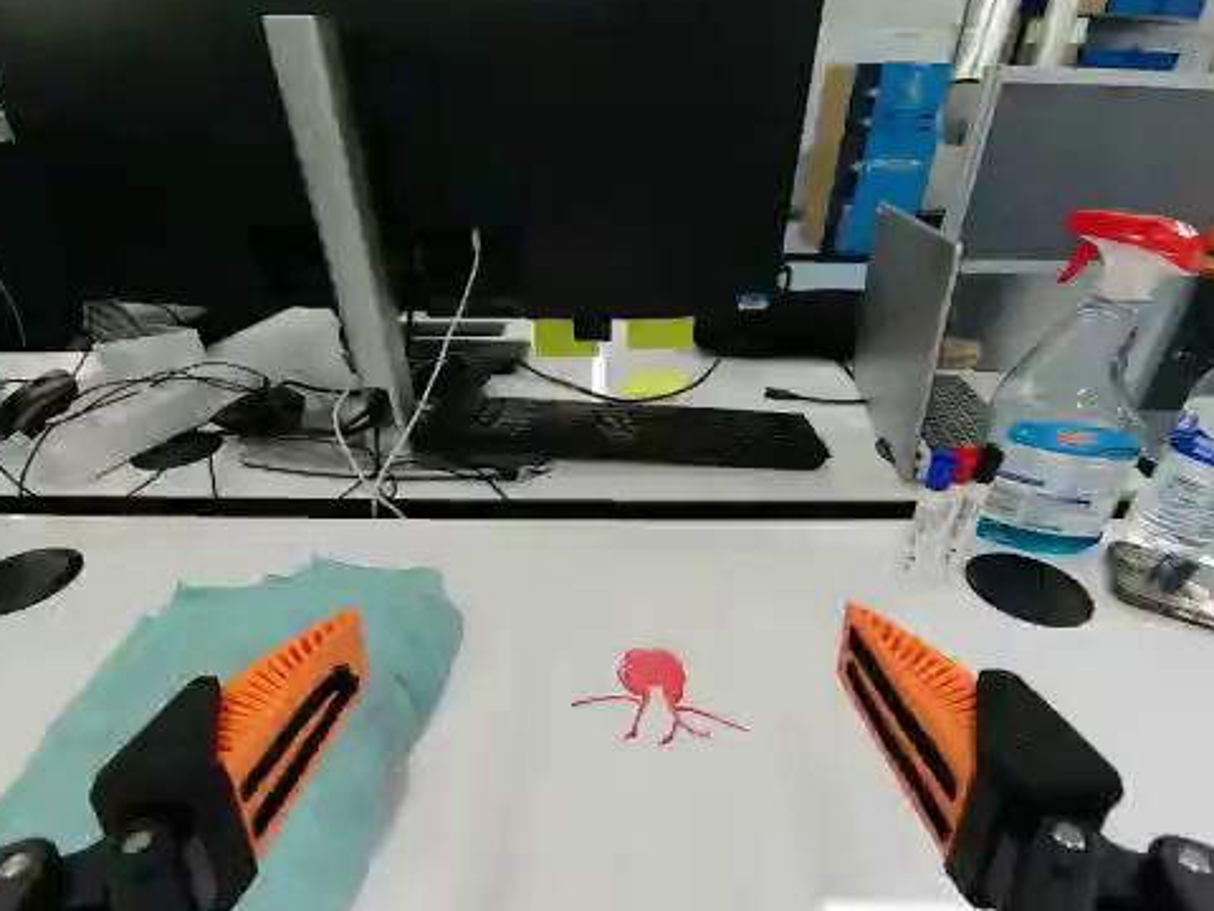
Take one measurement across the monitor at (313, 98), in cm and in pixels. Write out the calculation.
Actual size ≈ 68.6 cm
Edges: (3, 98), (805, 98)
Apparent size = 805 - 3 = 802 px
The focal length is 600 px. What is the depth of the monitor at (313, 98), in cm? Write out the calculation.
Distance from the camera = focal length · actual size / apparent size = 600 · 68.6 / 802 = 51.3 cm
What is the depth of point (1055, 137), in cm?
170.3
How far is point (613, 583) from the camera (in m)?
0.491
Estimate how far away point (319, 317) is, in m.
0.740
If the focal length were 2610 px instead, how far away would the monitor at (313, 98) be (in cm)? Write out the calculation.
Distance from the camera = focal length · actual size / apparent size = 2610 · 68.6 / 802 = 223.2 cm
